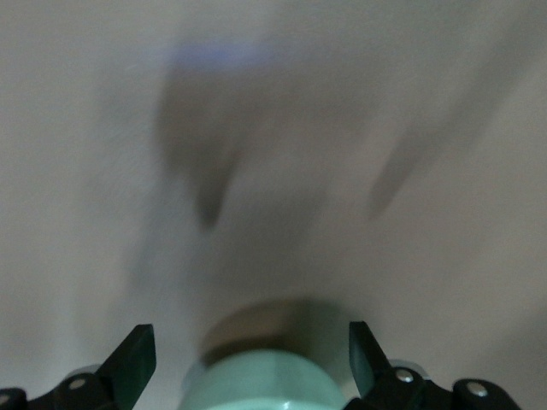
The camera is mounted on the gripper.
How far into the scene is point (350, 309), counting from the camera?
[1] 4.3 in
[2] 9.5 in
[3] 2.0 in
2
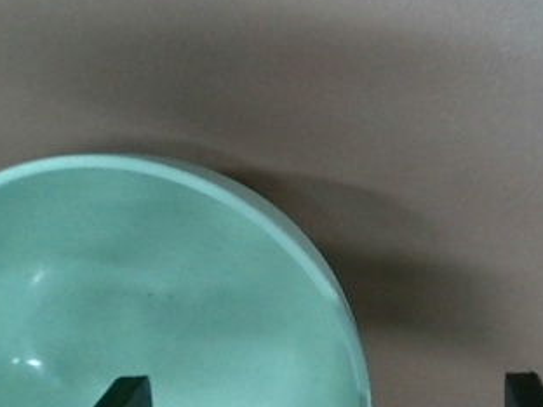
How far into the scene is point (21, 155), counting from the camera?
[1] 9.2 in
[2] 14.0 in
1
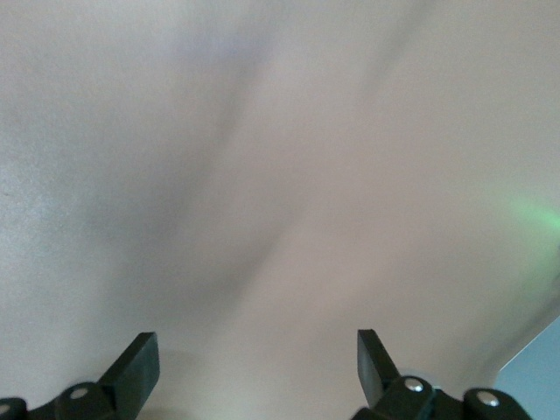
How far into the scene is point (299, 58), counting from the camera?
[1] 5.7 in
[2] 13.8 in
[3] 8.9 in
3
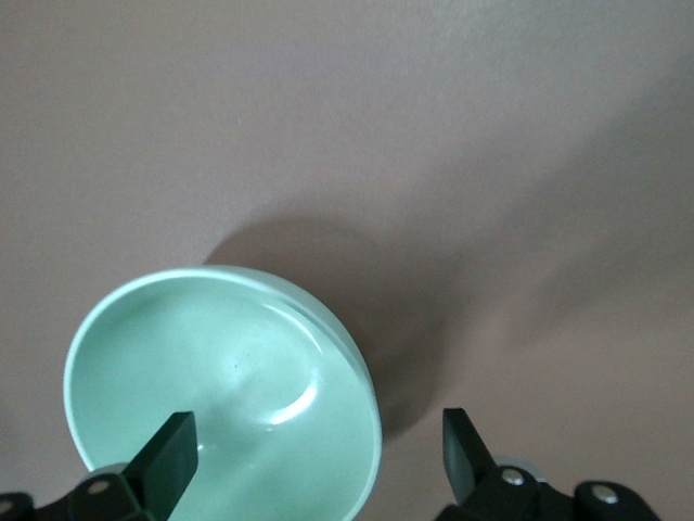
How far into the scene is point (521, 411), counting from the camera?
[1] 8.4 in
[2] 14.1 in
1
